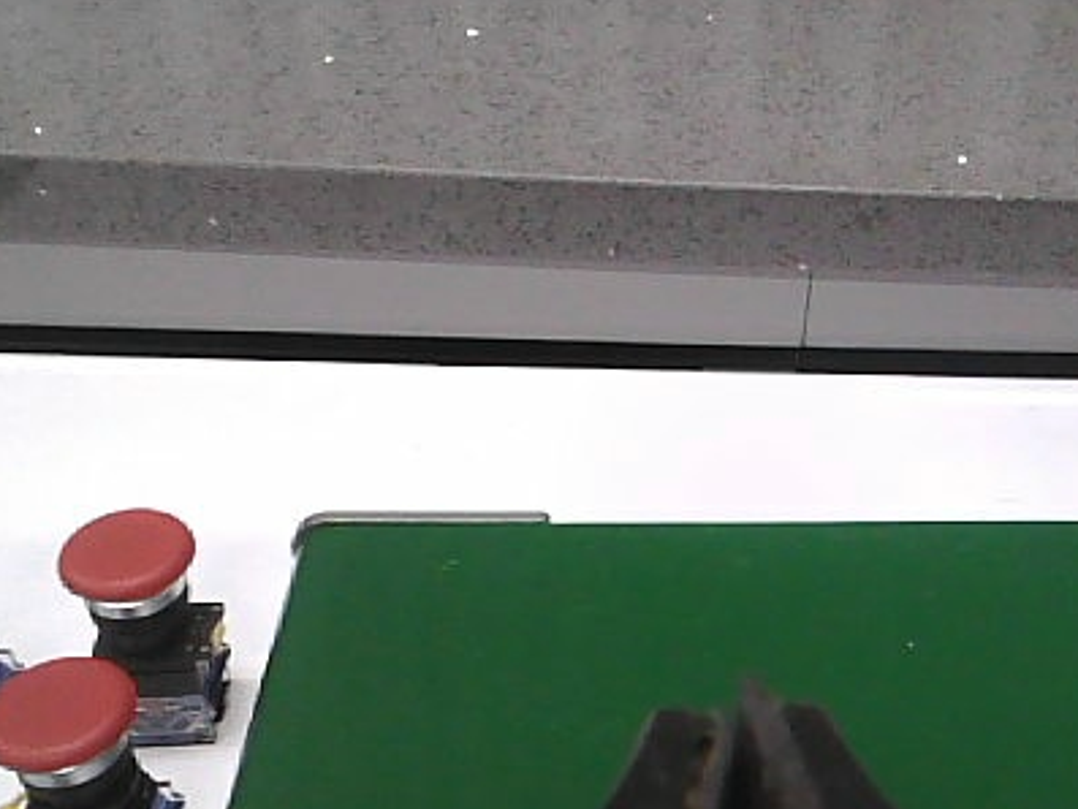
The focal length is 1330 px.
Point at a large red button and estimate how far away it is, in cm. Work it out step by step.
Location: (131, 555)
Edge pixels: (61, 555), (191, 555)
Size in pixels = 191 - 61 = 130 px
True size ≈ 3.7 cm
Depth = focal length × true size / size in pixels = 1330 × 3.7 / 130 = 37.9 cm
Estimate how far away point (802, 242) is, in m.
0.582
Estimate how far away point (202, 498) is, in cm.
53.4
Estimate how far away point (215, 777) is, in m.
0.432
